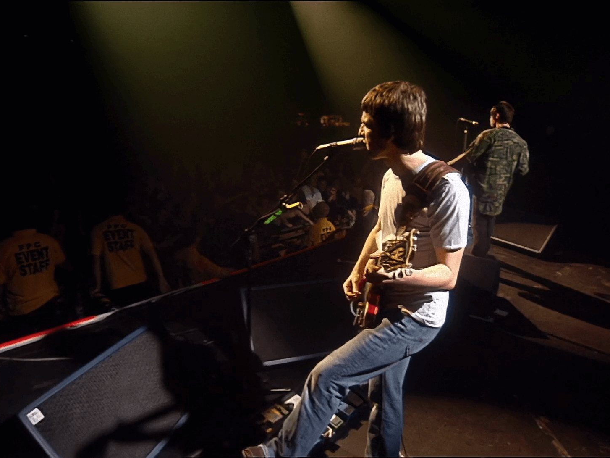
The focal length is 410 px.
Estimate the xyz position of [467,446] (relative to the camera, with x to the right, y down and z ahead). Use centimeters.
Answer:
(78, 106, 204)

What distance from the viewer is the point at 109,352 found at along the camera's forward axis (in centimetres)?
196

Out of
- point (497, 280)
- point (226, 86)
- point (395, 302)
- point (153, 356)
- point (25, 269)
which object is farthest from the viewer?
point (226, 86)

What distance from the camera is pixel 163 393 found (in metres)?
2.10

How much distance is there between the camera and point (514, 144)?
98.0 inches

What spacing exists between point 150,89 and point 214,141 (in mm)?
1295

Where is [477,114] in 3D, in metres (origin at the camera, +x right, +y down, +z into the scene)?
(1.04, -0.69, 2.55)

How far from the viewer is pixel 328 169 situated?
10.5ft

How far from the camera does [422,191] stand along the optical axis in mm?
1544

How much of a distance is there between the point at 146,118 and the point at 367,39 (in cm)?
457

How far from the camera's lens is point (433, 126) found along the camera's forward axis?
273 cm

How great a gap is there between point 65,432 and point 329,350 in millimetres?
1401

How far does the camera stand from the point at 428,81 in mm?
2920

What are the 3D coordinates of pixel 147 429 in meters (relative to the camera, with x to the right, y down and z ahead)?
(-0.76, 0.97, 1.95)

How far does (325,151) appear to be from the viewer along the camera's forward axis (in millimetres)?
2097

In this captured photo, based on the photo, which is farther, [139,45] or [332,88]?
[139,45]

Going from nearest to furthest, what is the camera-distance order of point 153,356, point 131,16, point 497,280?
1. point 153,356
2. point 497,280
3. point 131,16

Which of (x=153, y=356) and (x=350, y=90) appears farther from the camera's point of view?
(x=350, y=90)

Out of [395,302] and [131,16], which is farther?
[131,16]

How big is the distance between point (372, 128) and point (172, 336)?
154 cm

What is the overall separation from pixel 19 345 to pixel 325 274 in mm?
2405

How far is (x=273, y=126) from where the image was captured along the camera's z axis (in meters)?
4.90

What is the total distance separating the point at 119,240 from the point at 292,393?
2.11m
